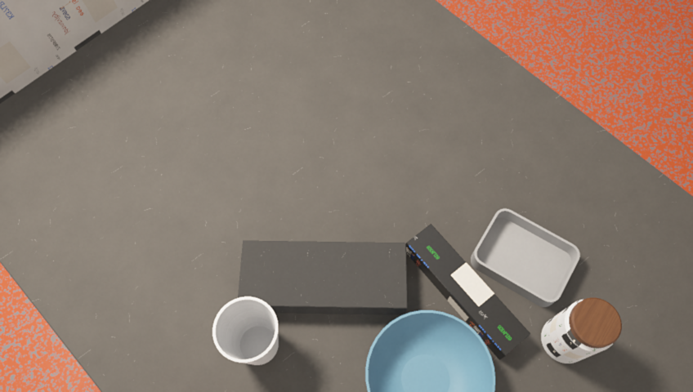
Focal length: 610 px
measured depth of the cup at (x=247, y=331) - 83 centimetres
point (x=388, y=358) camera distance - 80 centimetres
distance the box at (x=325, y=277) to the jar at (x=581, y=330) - 32 centimetres
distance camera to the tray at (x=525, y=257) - 87 centimetres
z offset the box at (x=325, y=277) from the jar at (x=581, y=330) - 11 centimetres
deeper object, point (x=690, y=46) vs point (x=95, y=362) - point (x=690, y=46)
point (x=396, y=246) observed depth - 83 centimetres
